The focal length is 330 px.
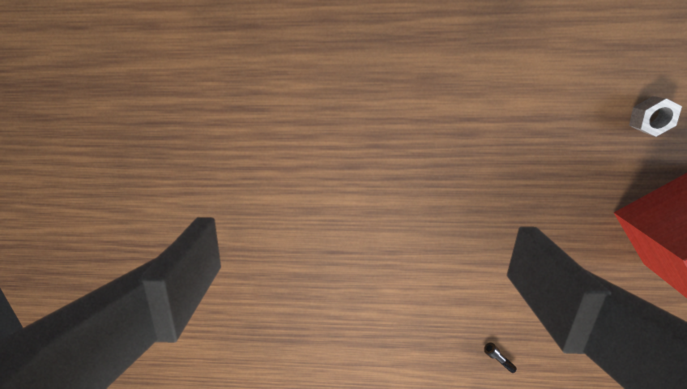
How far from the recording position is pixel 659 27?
6.00 inches

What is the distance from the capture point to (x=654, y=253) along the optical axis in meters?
0.176

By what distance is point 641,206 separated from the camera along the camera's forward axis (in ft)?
0.602

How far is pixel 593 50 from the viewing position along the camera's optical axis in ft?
0.517

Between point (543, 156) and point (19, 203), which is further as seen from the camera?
point (19, 203)

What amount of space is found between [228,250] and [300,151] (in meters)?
0.086

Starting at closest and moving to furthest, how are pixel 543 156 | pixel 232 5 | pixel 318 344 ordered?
pixel 232 5 → pixel 543 156 → pixel 318 344

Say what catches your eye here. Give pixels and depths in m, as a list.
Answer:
- bolt (499, 356): 0.237 m
- nut (662, 119): 0.166 m

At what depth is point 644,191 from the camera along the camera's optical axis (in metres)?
0.186

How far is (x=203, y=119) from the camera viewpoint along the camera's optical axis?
181 mm

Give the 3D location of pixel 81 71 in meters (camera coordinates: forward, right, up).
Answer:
(0.174, -0.138, 0.065)

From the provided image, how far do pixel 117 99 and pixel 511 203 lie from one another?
228mm

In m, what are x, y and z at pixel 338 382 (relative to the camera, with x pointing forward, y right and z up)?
(0.268, -0.004, -0.152)

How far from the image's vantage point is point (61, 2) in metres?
0.160

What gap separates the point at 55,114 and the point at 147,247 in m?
0.092

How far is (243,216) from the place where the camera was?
20.6 centimetres

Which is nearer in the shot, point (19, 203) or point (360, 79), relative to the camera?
point (360, 79)

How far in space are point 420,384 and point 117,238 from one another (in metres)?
0.249
